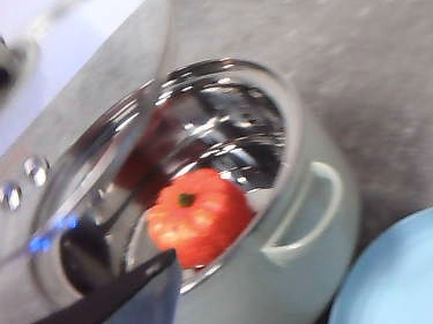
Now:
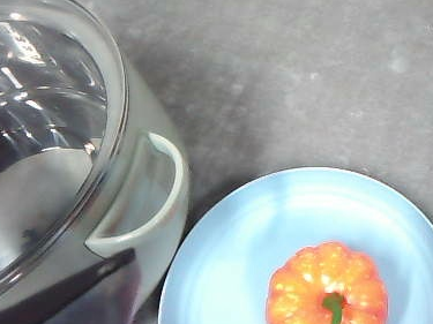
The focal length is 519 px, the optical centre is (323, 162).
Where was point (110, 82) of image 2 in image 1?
[289, 126]
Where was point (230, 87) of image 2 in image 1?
[402, 130]
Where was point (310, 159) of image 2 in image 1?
out of view
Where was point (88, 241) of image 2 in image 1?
[264, 248]
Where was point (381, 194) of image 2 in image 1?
out of view
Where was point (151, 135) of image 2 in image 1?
[319, 165]
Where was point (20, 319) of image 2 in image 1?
on the gripper
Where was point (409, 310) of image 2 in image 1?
out of view
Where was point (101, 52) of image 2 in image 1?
[284, 100]
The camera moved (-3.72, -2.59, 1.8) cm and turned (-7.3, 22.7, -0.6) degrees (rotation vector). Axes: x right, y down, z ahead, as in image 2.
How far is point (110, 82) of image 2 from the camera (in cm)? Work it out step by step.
Same point in image 1: (289, 126)
Lens distortion: small
Corrected for the turn = (289, 126) rotated by (7.3, -22.7, 0.6) degrees = (62, 48)
Parallax in x = 62 - 110 = -48 px
Pixels from centre = 62 - 323 = -261 px
Depth = (focal length * move right - pixels from centre * move ahead) / parallax = (519 * (-3.72) - (-261) * 1.8) / (-48) = (-1930.68 - (-469.8)) / (-48) = -1460.88 / (-48) = 30.4 cm
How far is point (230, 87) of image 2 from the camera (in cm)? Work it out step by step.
Same point in image 1: (402, 130)
Lens distortion: small
Corrected for the turn = (402, 130) rotated by (7.3, -22.7, 0.6) degrees = (193, 60)
Parallax in x = 193 - 230 = -37 px
Pixels from centre = 193 - 323 = -130 px
Depth = (focal length * move right - pixels from centre * move ahead) / parallax = (519 * (-3.72) - (-130) * 1.8) / (-37) = (-1930.68 - (-234)) / (-37) = -1696.68 / (-37) = 45.9 cm
